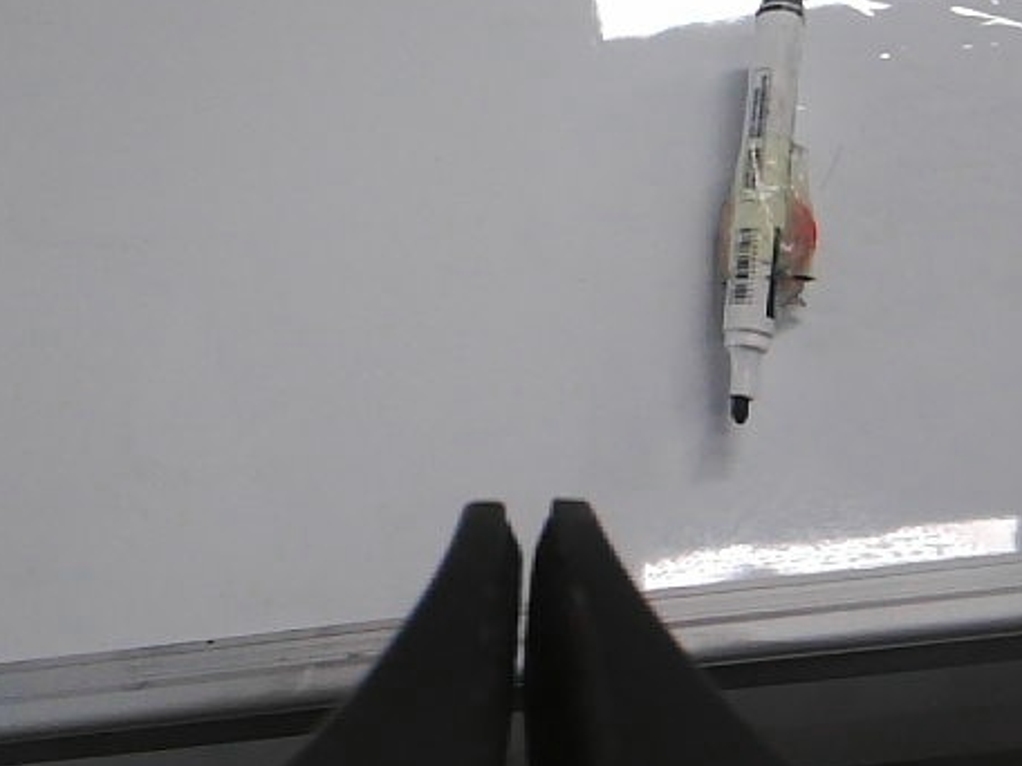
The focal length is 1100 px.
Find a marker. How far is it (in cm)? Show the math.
Position in the image: (760, 200)
Edges: (727, 204), (795, 209)
Size in the image = √((795 − 727)² + (209 − 204)²) = 68 px
True size ≈ 2.0 cm
Depth = focal length × true size / size in the image = 1100 × 2.0 / 68 = 32.4 cm
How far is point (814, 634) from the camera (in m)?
0.307
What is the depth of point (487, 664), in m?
0.082
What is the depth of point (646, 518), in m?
0.320
